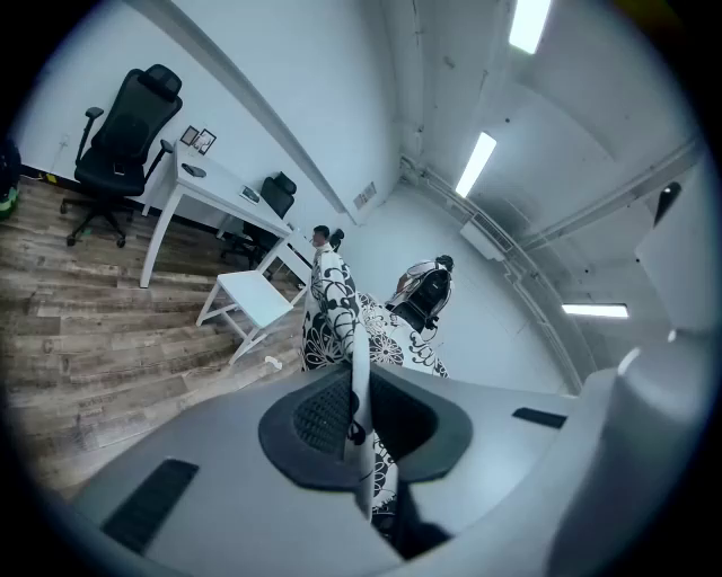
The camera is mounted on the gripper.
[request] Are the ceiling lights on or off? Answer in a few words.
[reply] They are on.
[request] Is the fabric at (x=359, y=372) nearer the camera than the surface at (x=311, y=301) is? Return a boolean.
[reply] true
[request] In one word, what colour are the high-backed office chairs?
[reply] Black
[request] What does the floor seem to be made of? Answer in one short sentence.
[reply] The floor seems to be made of wood planks.
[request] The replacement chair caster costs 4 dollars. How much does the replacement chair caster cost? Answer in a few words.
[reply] 4 dollars
